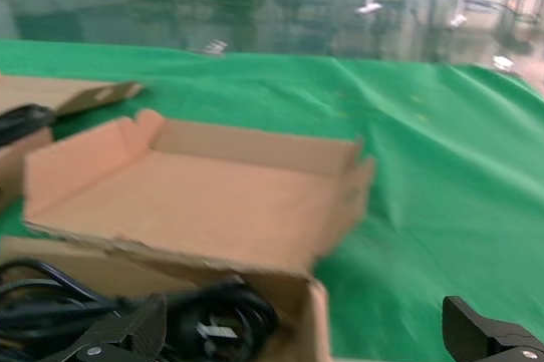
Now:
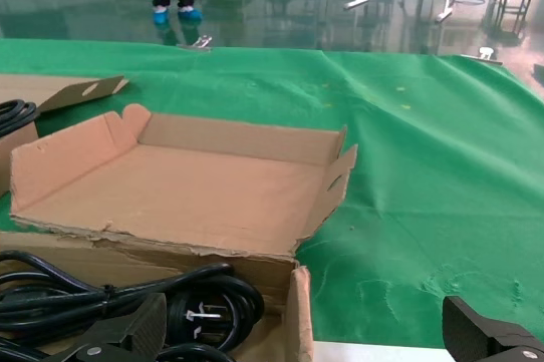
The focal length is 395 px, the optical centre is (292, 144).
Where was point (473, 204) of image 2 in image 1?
[490, 219]
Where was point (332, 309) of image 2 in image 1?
[347, 326]
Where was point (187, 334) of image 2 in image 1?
[198, 349]
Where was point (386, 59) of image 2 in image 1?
[401, 68]
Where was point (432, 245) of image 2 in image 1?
[448, 261]
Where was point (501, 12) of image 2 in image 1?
[515, 21]
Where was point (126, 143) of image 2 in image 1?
[140, 150]
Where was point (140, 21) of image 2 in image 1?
[152, 24]
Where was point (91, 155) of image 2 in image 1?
[104, 161]
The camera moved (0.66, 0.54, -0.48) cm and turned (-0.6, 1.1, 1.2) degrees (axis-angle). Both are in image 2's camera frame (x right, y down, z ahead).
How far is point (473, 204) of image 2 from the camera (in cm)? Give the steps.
In image 1: (490, 219)
Lens distortion: small
With the camera's turn undone = (490, 219) rotated by (0.6, -1.1, -1.2) degrees = (482, 210)
Shift in x = 482 - 473 = 9 px, too small to triangulate
Estimated depth: about 37.0 cm
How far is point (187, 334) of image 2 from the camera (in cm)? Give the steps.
In image 1: (198, 349)
Lens distortion: small
With the camera's turn undone = (198, 349) rotated by (0.6, -1.1, -1.2) degrees = (195, 347)
Shift in y = 347 - 334 = 13 px
Pixels from centre = 347 - 144 = 203 px
Depth = (focal length * move down - pixels from centre * move ahead) / shift = (395 * 0.54 - 203 * (-0.48)) / 13 = (213.3 - (-97.44)) / 13 = 310.74 / 13 = 23.9 cm
